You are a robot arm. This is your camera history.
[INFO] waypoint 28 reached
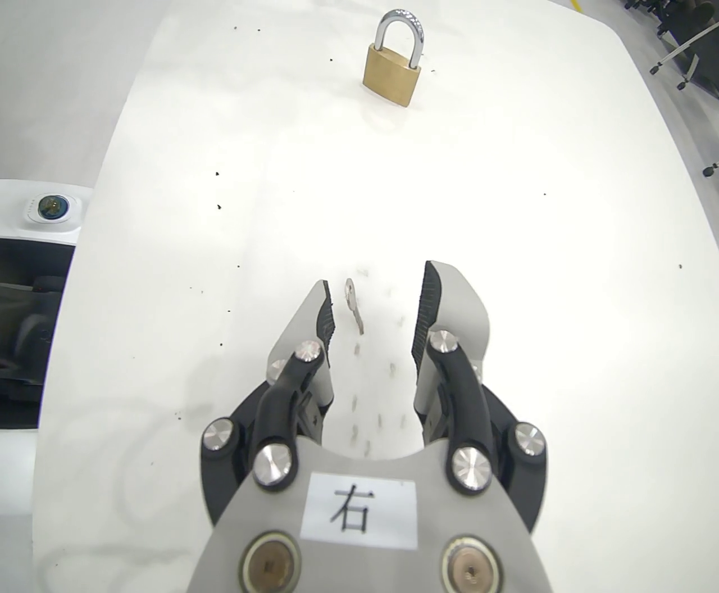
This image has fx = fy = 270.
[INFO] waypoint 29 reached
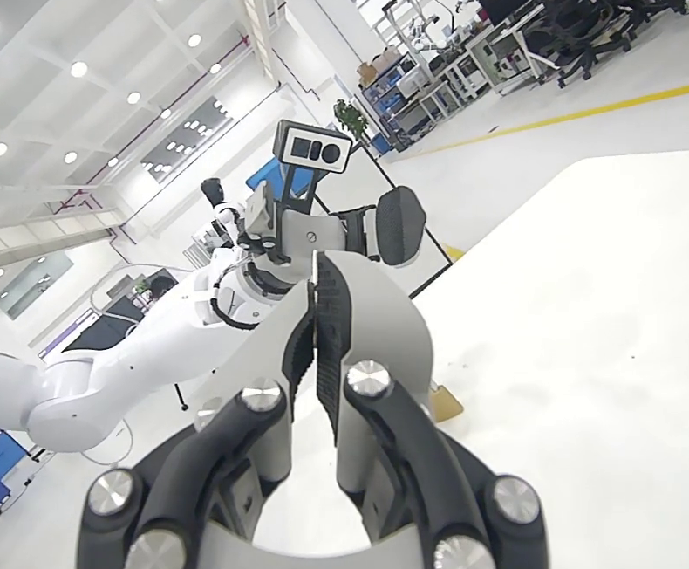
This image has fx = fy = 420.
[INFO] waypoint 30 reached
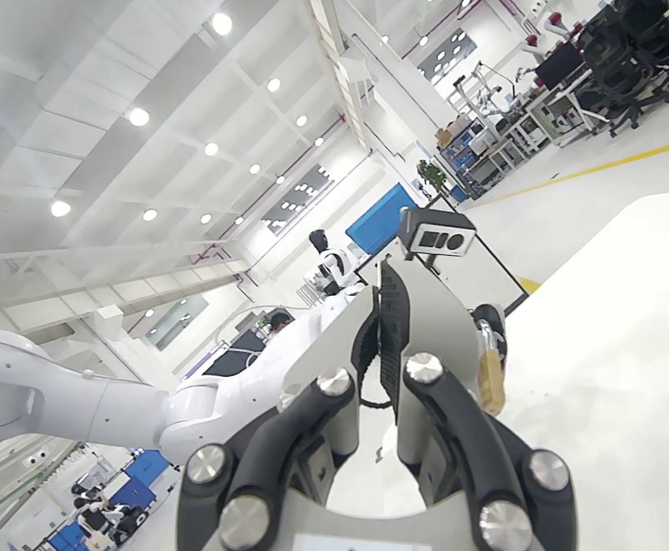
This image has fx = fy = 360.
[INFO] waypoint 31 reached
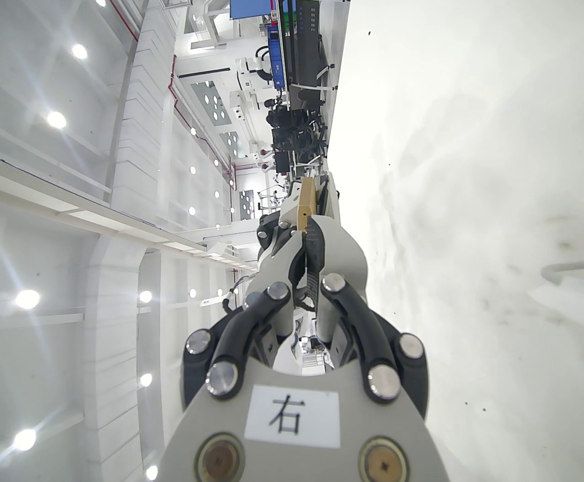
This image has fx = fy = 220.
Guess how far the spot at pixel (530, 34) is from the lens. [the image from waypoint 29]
4.151m.

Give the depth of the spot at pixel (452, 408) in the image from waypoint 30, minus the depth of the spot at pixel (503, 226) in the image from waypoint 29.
-0.562m.

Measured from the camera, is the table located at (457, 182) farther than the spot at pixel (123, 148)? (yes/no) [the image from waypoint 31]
No.

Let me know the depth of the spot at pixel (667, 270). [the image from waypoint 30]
0.350m.

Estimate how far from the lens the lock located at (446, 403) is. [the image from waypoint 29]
0.396m.

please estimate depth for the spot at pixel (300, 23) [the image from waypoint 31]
2.126m.

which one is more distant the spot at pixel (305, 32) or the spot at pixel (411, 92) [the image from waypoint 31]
The spot at pixel (305, 32).

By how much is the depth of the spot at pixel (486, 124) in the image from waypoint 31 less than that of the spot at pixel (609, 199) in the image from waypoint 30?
2.225m.

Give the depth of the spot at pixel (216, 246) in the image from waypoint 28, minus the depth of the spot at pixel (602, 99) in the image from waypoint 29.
-2.840m.

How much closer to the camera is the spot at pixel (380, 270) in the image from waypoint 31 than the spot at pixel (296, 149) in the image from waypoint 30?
6.197m.

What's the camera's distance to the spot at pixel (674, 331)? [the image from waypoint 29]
0.311m.

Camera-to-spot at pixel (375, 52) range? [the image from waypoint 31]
0.241m.

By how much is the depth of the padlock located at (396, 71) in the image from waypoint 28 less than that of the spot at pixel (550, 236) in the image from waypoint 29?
0.322m.

